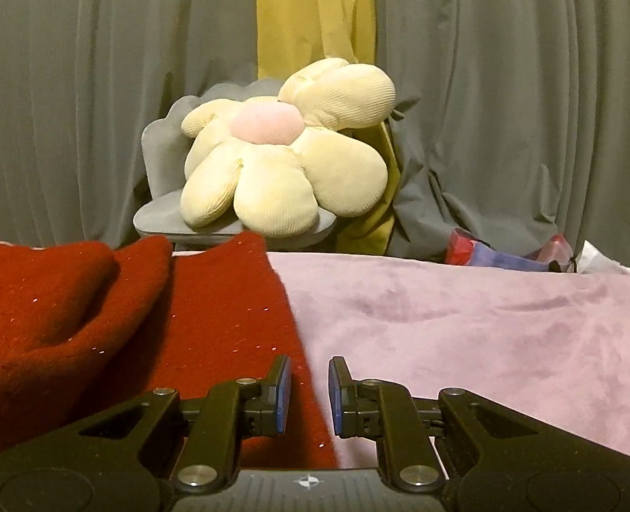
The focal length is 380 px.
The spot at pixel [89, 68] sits 0.883 m from the camera.
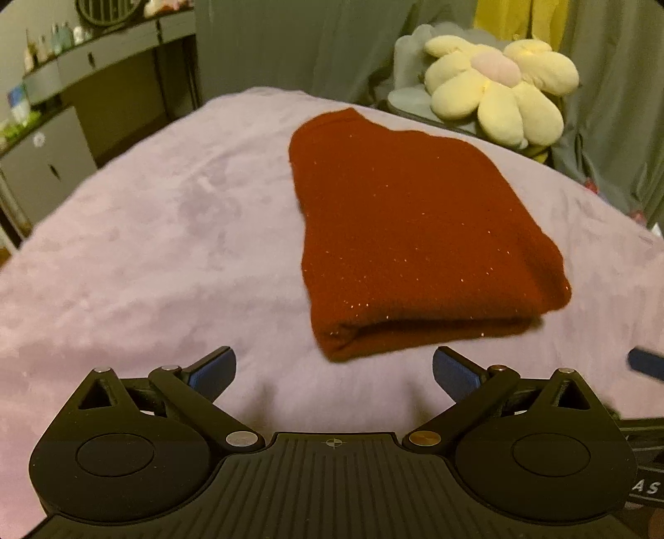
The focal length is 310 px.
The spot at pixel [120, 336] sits 0.223 m from the camera.
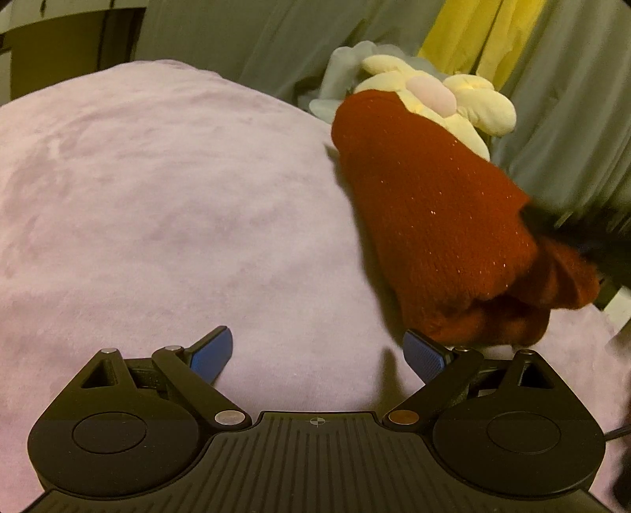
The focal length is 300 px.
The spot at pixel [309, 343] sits 0.170 m from the camera.
